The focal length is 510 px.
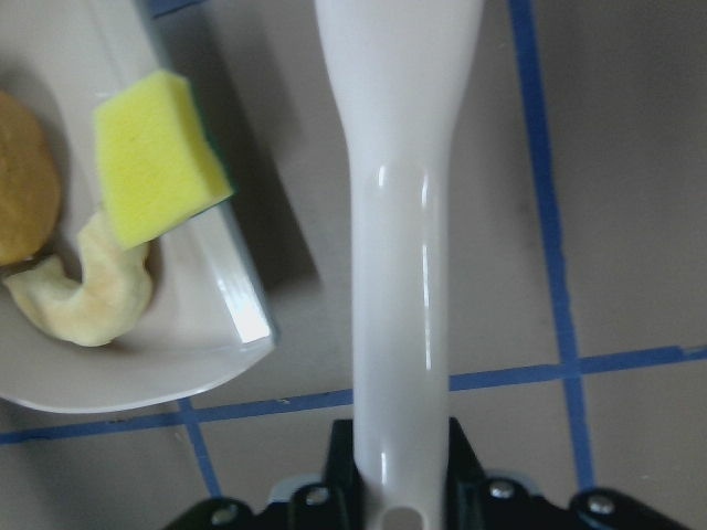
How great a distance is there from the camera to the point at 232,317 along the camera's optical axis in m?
0.309

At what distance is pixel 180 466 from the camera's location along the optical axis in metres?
0.355

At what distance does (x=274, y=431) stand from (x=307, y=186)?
160 millimetres

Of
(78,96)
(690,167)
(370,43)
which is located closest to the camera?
(370,43)

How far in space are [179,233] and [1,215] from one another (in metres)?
0.088

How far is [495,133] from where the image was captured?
0.827 ft

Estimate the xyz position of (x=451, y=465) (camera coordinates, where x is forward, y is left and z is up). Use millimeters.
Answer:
(131, -25, -51)

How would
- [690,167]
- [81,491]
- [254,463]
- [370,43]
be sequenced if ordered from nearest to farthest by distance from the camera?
[370,43], [690,167], [254,463], [81,491]

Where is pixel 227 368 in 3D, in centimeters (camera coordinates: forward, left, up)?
(29.5, 7.3, -5.8)

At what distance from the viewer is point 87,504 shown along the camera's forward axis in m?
0.385

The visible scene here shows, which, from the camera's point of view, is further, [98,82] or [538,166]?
[98,82]

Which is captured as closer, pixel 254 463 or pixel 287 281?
pixel 287 281

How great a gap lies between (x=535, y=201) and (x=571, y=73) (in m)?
0.061

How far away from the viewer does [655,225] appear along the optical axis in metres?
0.249

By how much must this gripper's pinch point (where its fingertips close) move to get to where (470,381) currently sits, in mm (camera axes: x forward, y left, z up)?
(132, -54, -8)

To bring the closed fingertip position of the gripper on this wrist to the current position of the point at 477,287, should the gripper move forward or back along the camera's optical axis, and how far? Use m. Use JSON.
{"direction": "forward", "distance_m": 0.116}

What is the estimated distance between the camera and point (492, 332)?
282 mm

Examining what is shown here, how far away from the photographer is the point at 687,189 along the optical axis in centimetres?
24.2

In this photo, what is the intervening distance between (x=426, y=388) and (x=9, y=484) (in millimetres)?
419

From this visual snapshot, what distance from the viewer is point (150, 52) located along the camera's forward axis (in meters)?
0.257

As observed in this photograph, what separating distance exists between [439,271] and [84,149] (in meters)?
0.255

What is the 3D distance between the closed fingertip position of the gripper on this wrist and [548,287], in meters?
0.148

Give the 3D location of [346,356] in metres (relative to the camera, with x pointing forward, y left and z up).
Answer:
(0.305, 0.005, -0.053)

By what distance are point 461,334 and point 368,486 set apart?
0.558 ft

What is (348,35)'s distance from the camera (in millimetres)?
121

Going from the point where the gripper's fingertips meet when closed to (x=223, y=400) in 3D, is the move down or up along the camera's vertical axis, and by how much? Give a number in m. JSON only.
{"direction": "down", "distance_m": 0.029}
